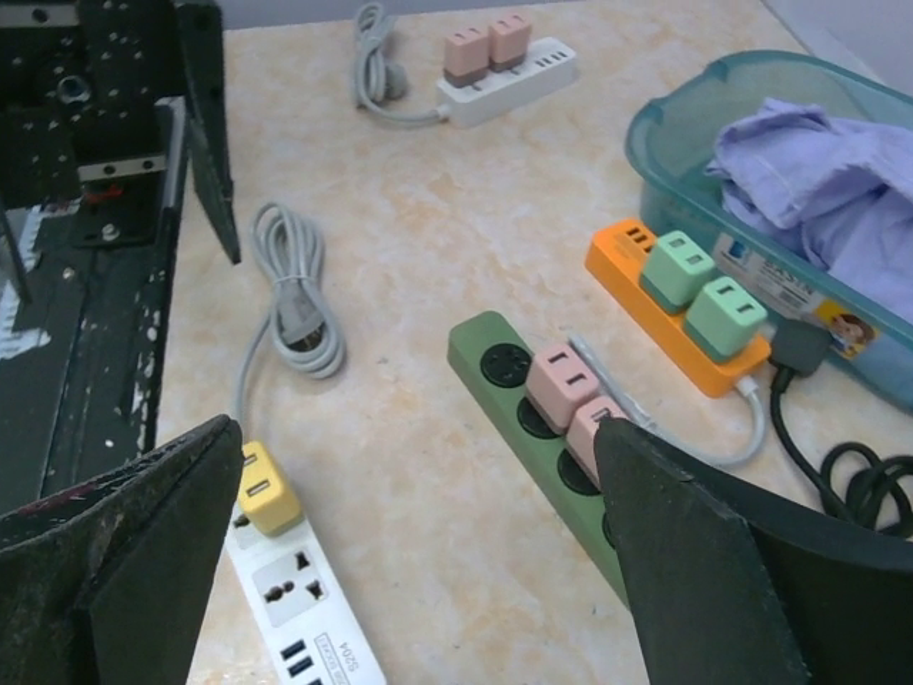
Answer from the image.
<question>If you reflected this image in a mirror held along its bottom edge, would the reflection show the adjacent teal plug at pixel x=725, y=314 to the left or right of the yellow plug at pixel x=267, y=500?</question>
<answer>right</answer>
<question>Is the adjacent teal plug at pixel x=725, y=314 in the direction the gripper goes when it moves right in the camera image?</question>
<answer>yes</answer>
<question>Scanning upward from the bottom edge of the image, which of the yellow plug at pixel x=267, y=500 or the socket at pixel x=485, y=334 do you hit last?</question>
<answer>the socket</answer>
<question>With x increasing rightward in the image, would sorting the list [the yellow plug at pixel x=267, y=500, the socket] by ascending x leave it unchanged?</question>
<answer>yes</answer>
